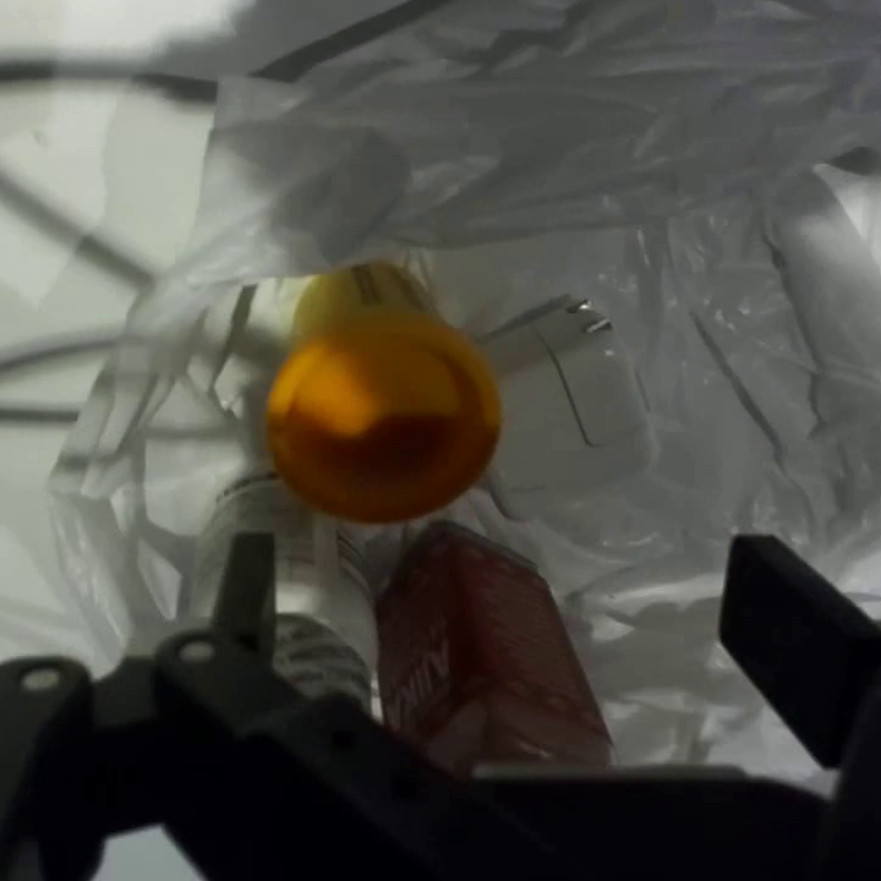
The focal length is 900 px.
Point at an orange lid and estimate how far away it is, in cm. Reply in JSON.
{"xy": [383, 401], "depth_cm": 19.2}
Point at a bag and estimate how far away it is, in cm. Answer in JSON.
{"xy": [851, 124], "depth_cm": 17.3}
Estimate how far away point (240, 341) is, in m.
0.234
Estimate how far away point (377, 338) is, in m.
0.182
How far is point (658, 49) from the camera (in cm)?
16.9
